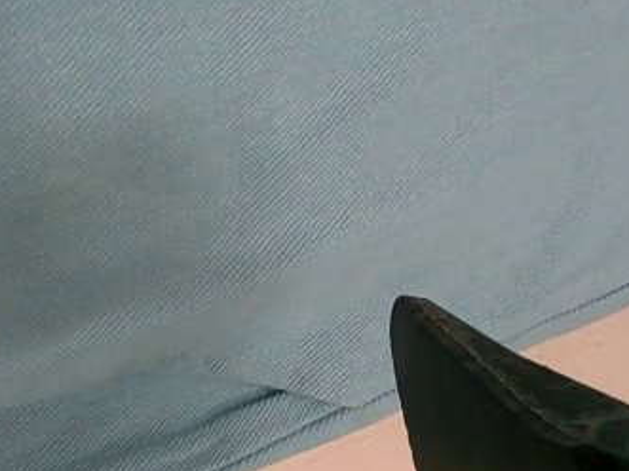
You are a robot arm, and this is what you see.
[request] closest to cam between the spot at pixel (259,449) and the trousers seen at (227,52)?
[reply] The trousers seen at (227,52).
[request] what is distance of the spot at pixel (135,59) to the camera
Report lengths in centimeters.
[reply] Around 16.5 centimeters.
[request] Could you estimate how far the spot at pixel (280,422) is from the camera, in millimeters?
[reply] Around 218 millimeters.
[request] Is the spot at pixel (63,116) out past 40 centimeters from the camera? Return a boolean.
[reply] False
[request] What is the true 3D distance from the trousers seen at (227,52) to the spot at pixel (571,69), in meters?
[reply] Around 0.108 meters.
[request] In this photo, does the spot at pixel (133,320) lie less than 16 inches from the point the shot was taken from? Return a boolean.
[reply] True
